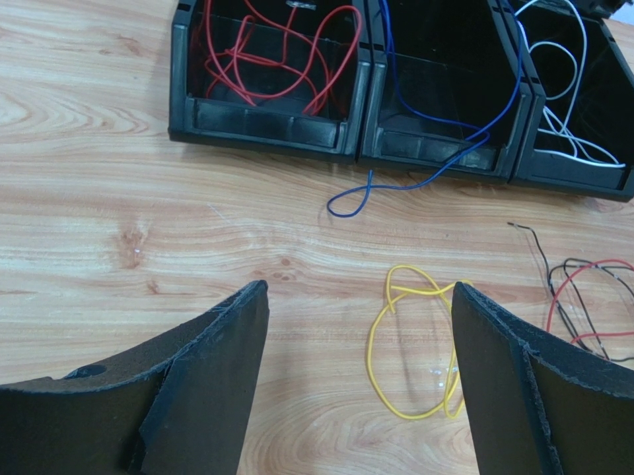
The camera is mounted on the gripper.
- lens-to-surface at (24,67) distance (inches): 12.7
- camera range to the surface at (282,270) (inches): 10.9
- the surface at (224,396) depth (from camera) (inches): 4.1
- far object the surface at (563,138) vs the surface at (288,124): surface at (563,138)
- real distance the surface at (288,124) to the surface at (563,138) (inches): 10.8
- farther from lens, the surface at (29,210) or the surface at (229,45): surface at (229,45)
- the surface at (282,270) distance from the surface at (29,210) (inches): 6.0
